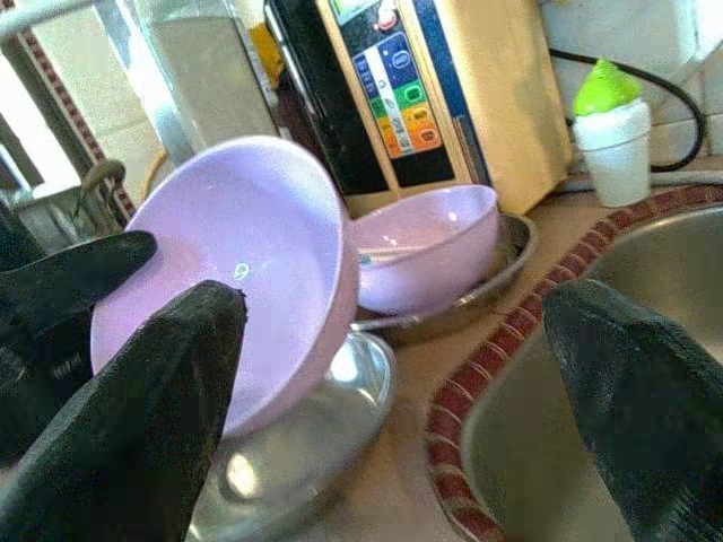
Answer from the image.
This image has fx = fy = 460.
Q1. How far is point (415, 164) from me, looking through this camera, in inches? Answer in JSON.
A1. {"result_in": 16.9}

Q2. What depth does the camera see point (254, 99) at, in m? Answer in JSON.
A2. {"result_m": 0.452}

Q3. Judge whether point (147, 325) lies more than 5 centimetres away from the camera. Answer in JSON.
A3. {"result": true}

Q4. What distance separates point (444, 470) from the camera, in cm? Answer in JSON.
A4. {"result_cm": 20.9}

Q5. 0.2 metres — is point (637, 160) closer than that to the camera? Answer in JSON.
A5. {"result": false}

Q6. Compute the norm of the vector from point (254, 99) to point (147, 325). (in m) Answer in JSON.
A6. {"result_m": 0.426}

